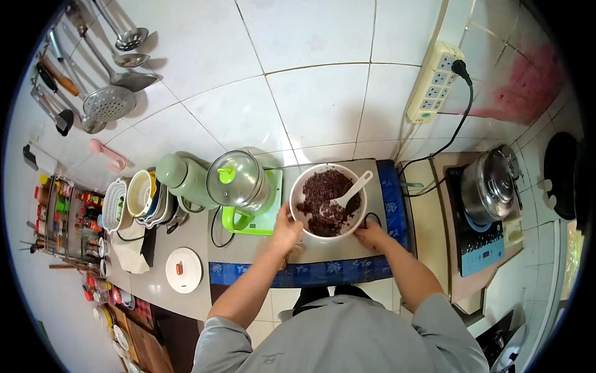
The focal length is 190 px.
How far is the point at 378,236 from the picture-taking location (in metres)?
0.48

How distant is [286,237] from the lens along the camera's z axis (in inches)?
16.45

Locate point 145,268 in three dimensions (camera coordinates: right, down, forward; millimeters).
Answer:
(-666, 357, 590)

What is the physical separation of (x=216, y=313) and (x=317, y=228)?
1.085ft

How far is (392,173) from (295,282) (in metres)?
0.52

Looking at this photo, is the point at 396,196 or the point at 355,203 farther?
the point at 396,196

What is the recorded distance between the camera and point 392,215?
597 millimetres

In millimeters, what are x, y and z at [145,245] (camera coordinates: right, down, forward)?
(-653, 253, 603)

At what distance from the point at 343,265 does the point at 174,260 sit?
0.65m

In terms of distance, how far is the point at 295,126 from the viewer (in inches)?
18.72

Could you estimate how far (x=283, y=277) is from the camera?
58.6 centimetres

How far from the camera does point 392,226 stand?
586mm

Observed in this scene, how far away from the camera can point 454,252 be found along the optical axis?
494 mm

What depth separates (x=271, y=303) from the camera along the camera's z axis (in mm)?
1209

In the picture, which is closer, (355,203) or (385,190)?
(355,203)

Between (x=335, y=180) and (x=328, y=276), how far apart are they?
30.6cm

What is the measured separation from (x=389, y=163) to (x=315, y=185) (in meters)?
0.33

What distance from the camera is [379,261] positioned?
570 millimetres

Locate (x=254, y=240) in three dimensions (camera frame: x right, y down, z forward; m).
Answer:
(-0.148, 0.187, 0.642)

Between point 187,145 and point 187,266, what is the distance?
1.482ft
